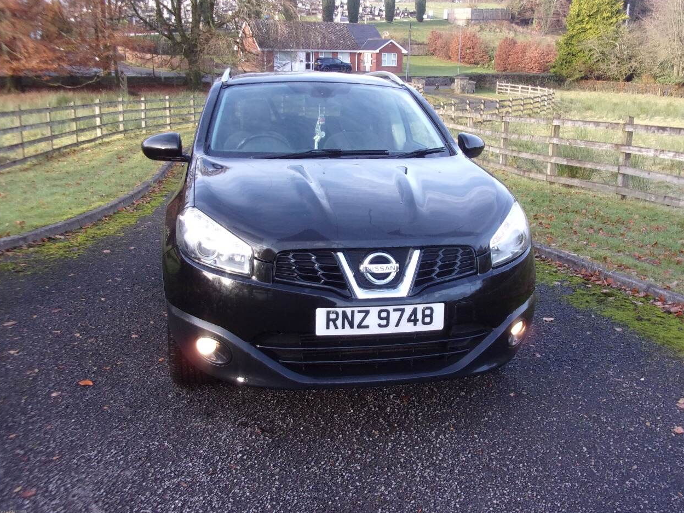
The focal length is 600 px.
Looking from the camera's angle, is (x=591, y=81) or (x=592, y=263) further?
(x=591, y=81)

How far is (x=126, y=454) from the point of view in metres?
2.70

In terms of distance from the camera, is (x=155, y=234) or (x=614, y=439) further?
(x=155, y=234)

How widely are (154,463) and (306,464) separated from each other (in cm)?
65

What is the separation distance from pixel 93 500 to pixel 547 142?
10.2 metres

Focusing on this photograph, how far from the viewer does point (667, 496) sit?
244 centimetres

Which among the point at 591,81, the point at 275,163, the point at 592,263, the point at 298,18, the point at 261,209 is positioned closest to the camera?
the point at 261,209

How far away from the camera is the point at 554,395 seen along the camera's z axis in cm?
330

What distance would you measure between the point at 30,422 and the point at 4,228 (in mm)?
4748

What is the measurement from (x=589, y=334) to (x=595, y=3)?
7074 cm

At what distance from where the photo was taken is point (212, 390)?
3.32 meters

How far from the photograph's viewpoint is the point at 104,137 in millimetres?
18065

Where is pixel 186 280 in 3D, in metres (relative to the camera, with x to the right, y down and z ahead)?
(-0.71, 0.11, 2.78)

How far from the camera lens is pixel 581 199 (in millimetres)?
9332

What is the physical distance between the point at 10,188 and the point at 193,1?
30213 mm

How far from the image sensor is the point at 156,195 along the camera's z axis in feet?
32.7

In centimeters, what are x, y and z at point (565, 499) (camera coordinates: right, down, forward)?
(89, 97, 242)

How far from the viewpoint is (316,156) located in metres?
3.67

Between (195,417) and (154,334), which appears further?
(154,334)

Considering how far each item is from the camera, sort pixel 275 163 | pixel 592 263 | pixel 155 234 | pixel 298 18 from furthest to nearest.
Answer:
pixel 298 18 > pixel 155 234 > pixel 592 263 > pixel 275 163

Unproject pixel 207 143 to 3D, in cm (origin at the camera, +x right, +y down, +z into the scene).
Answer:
(-84, -71, 379)

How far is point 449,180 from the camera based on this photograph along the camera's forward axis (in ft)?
10.8

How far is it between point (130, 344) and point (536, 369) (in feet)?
8.35
